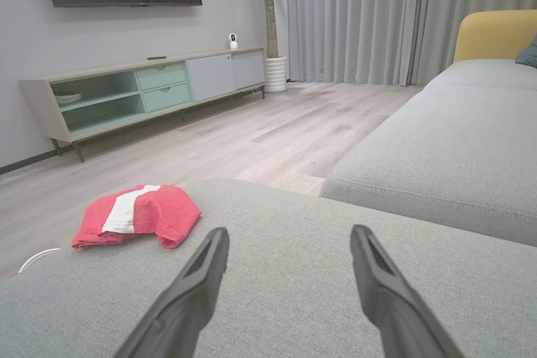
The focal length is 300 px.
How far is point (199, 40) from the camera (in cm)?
279.8
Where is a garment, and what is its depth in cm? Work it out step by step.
Pixel: (150, 209)
Opposite edges: (83, 217), (199, 216)
Apparent span = sqrt((199 - 83)**2 + (217 - 216)**2) = 116 px
Physical span ~ 17.6 cm
Depth = focal length * physical span / apparent span = 300 * 17.6 / 116 = 45.5 cm
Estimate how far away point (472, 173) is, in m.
0.59
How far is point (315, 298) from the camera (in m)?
0.31
